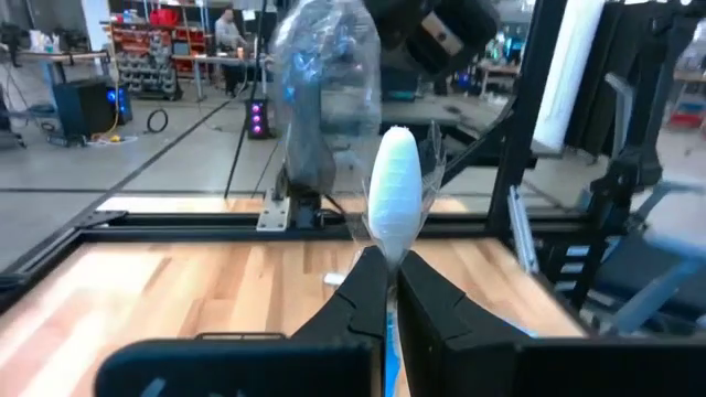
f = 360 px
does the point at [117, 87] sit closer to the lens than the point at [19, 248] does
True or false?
False

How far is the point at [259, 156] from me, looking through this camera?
11.7 feet

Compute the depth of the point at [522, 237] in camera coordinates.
2.0 feet

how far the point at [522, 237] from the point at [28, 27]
16.6 feet

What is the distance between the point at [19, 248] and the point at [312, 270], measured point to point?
7.4 feet

